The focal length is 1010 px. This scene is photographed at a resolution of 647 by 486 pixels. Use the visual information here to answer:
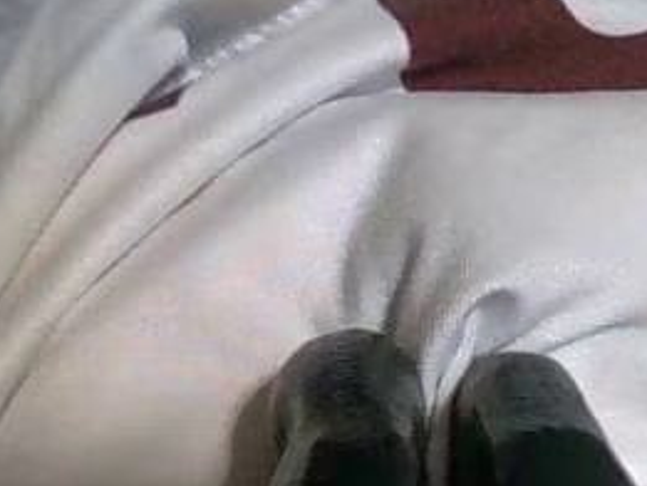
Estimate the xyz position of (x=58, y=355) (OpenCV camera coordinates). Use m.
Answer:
(-0.031, 0.013, 0.118)

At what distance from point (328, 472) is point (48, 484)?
0.049 m

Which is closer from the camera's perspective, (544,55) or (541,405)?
(541,405)

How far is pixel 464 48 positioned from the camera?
5.56 inches

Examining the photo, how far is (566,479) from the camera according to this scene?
7.2 cm

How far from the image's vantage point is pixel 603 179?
4.92 inches

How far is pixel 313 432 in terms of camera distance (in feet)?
0.260

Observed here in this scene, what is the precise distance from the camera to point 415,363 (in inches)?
3.84

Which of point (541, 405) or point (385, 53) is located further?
point (385, 53)

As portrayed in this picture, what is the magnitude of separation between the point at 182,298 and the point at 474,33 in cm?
5.8

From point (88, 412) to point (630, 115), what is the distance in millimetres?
80

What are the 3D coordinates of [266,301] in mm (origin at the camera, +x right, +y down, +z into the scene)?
(-6, 7, 116)

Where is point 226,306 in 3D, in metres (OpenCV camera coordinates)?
(-0.011, 0.007, 0.115)

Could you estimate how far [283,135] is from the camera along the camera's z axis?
5.23 inches

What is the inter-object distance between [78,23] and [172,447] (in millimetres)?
63

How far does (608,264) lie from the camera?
0.118 m

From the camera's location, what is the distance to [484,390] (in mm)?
93

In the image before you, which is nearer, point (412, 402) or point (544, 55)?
point (412, 402)

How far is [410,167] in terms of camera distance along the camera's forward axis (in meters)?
0.125

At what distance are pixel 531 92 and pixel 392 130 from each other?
2.1 centimetres

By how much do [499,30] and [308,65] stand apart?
2.9 centimetres
